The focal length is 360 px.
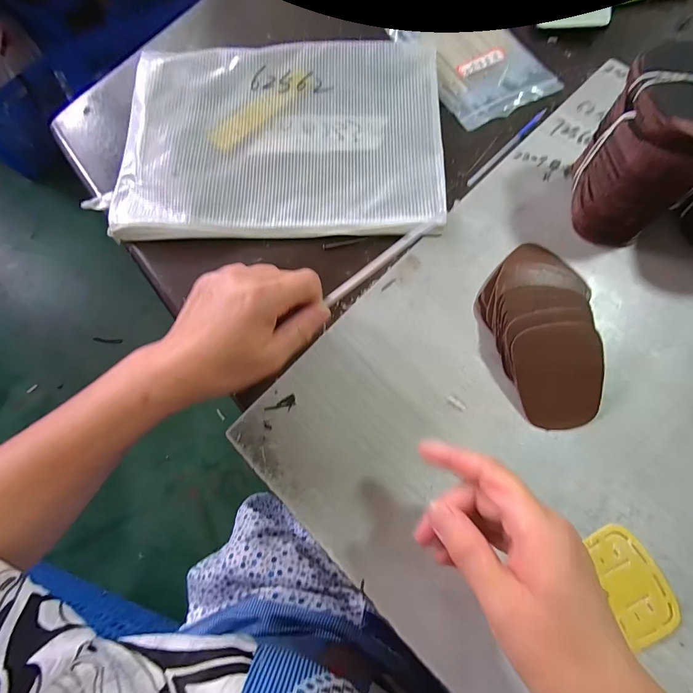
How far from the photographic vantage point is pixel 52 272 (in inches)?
50.26

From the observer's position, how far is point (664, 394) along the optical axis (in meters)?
0.297

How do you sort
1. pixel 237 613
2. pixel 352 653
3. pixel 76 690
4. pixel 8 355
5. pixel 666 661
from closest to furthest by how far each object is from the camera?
1. pixel 76 690
2. pixel 666 661
3. pixel 352 653
4. pixel 237 613
5. pixel 8 355

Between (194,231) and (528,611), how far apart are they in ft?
1.214

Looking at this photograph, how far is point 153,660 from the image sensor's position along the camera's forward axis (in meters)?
0.210

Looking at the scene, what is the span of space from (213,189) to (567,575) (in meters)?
0.397

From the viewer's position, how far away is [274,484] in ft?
0.933

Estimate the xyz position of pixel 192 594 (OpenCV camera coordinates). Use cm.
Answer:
(-18.1, 29.2, 42.7)

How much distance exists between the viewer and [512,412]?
0.976ft

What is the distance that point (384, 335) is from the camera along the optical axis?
1.044 ft

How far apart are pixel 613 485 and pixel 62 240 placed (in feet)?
5.382

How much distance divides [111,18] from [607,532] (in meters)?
1.524

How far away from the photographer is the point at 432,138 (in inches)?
14.35

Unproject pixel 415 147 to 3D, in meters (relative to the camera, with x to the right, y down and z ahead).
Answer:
(0.070, -0.200, 0.365)

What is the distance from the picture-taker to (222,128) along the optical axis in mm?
373

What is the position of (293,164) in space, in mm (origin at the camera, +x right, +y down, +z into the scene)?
(-54, -186, 371)

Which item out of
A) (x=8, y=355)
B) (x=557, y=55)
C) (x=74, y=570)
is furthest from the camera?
(x=8, y=355)

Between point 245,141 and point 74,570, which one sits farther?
point 74,570

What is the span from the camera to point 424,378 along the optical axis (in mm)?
308

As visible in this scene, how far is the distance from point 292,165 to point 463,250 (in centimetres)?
19.2

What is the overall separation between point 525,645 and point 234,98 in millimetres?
493

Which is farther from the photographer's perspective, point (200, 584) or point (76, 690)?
point (200, 584)

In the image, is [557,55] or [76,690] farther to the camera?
[557,55]
